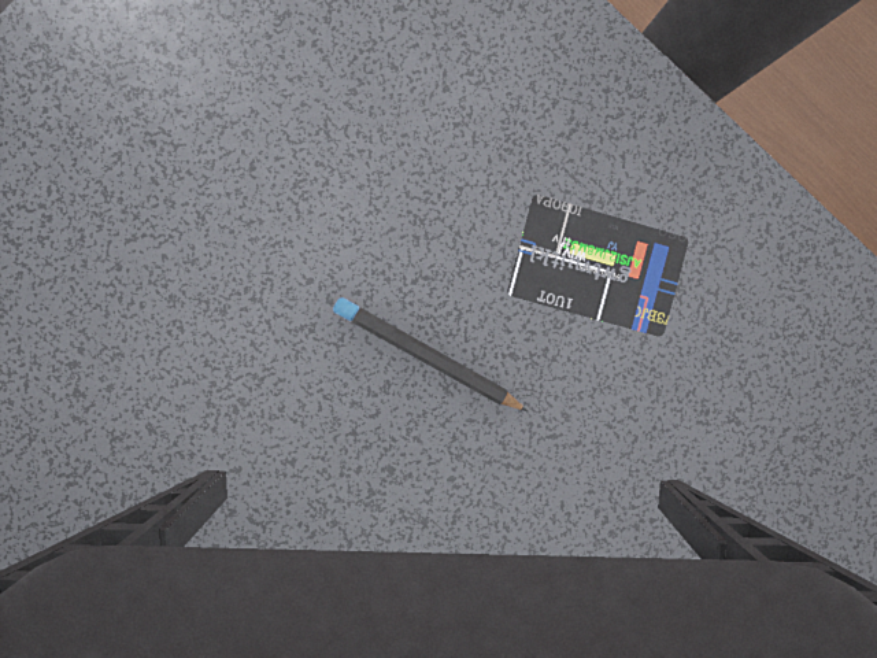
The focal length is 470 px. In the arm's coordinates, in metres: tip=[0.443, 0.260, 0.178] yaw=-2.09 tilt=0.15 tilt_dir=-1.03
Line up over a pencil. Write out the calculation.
Pencil: pixel (425, 352)
Spot straight below the gripper: (425, 402)
Error right in the picture ≈ -0.001 m
Error up in the picture ≈ 0.026 m
Picture right, in the arm's axes = (cos(yaw), sin(yaw)) = (cos(-2.09), sin(-2.09)) = (-0.496, -0.868)
Picture up, in the arm's axes = (-sin(yaw), cos(yaw)) = (0.868, -0.496)
Move = error right × picture right + error up × picture up = -0.001 × (-0.496, -0.868) + 0.026 × (0.868, -0.496) = (0.023, -0.012) m
Goal = tip + move = (0.443, 0.260) + (0.023, -0.012) = (0.466, 0.248) m
Distance to move = √(0.023² + (-0.012)²) = 0.026 m
Already lined up (within 0.02 m)? 0.026 ≥ 0.02, so no
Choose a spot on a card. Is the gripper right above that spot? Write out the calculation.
Card: pixel (598, 266)
Spot straight below the gripper: (425, 402)
Error right in the picture ≈ 0.088 m
Error up in the picture ≈ 0.071 m
Picture right, in the arm's axes = (cos(yaw), sin(yaw)) = (cos(-2.09), sin(-2.09)) = (-0.496, -0.868)
Picture up, in the arm's axes = (-sin(yaw), cos(yaw)) = (0.868, -0.496)
Move = error right × picture right + error up × picture up = 0.088 × (-0.496, -0.868) + 0.071 × (0.868, -0.496) = (0.018, -0.112) m
Goal = tip + move = (0.443, 0.260) + (0.018, -0.112) = (0.461, 0.148) m
Distance to move = √(0.018² + (-0.112)²) = 0.113 m
Lined up (within 0.02 m)? 0.113 ≥ 0.02, so no
